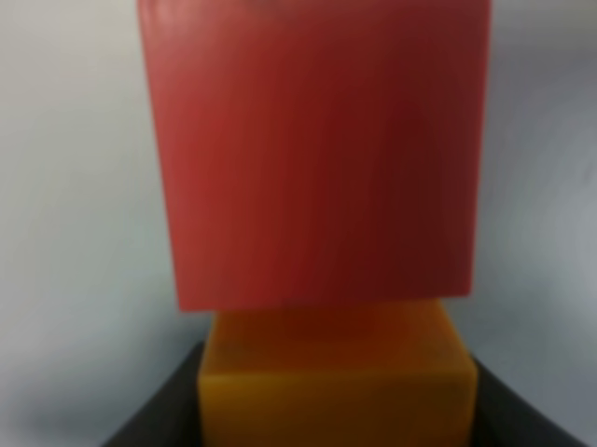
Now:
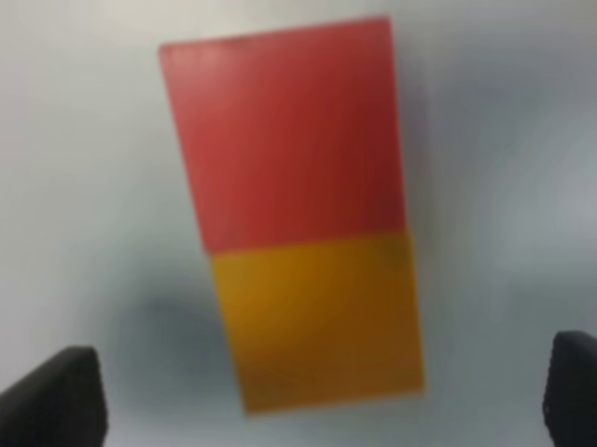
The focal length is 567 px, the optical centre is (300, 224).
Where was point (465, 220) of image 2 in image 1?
[505, 240]
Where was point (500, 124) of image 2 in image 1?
[564, 131]
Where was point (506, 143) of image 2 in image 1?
[566, 155]
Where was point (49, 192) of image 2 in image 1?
[1, 150]
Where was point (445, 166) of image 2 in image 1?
[491, 174]
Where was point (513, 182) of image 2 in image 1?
[567, 202]
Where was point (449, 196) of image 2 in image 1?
[490, 211]
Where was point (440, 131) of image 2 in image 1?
[493, 132]
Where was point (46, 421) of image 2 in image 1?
on the gripper
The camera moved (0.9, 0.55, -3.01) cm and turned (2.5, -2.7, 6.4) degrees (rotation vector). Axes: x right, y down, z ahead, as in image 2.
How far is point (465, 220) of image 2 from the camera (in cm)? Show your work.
In image 1: (505, 240)
Lens distortion: small
Corrected for the turn = (505, 240) rotated by (-2.5, 2.7, -6.4) degrees = (538, 240)
Disparity in x = 538 - 465 = 73 px
Pixels from centre = 538 - 300 = 238 px
Depth = (focal length · move right - pixels from centre · move ahead) / disparity = (567 · 0.9 - 238 · (-3.01)) / 73 = (510.3 - (-716.38)) / 73 = 1226.68 / 73 = 16.8 cm
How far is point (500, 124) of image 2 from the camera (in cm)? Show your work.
In image 1: (564, 131)
Lens distortion: small
Corrected for the turn = (564, 131) rotated by (-2.5, 2.7, -6.4) degrees = (584, 124)
Disparity in x = 584 - 500 = 84 px
Pixels from centre = 584 - 300 = 284 px
Depth = (focal length · move right - pixels from centre · move ahead) / disparity = (567 · 0.9 - 284 · (-3.01)) / 84 = (510.3 - (-854.84)) / 84 = 1365.14 / 84 = 16.3 cm
